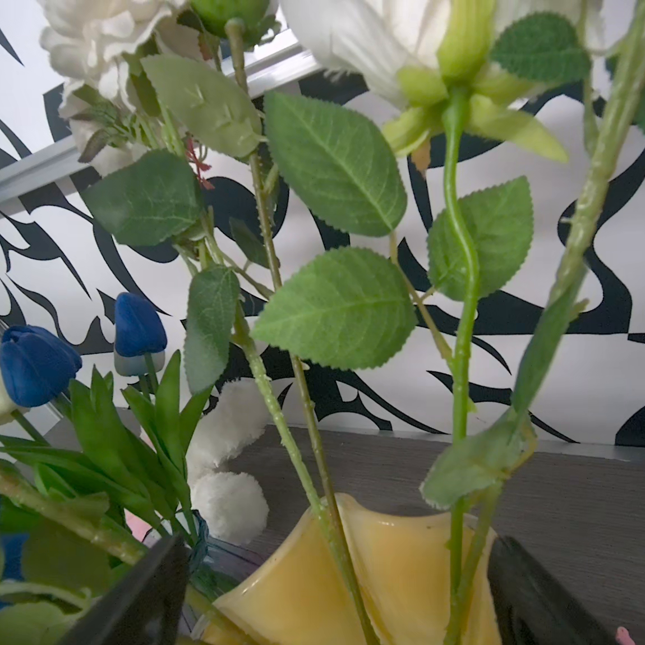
The forward distance from the fingertips along the gripper's axis to the yellow vase seen at (409, 561) is five centimetres.
With respect to the fingers, the yellow vase seen at (409, 561) is located on the right.
As shown by the wrist cam, the gripper reaches the yellow vase seen at (409, 561) in aim by moving down.
